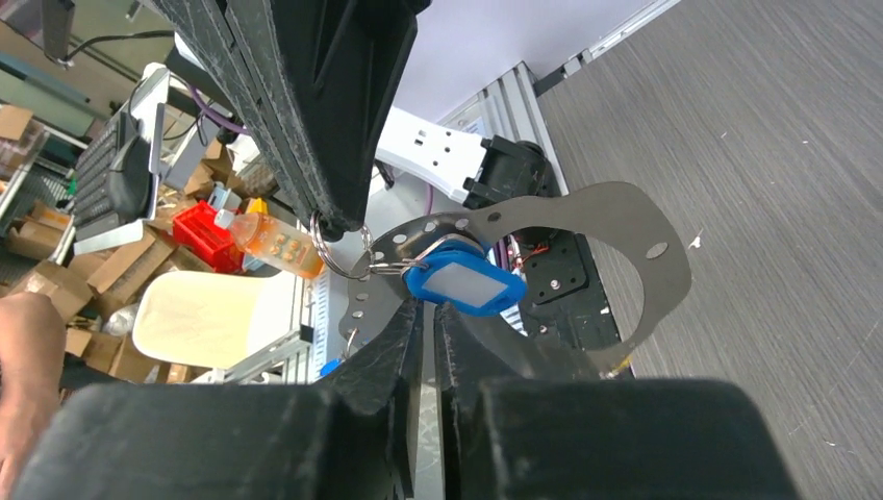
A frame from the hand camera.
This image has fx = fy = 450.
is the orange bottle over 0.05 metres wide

Yes.

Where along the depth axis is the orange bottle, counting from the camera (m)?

About 0.766 metres.

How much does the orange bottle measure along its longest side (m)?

About 0.198 metres, I think.

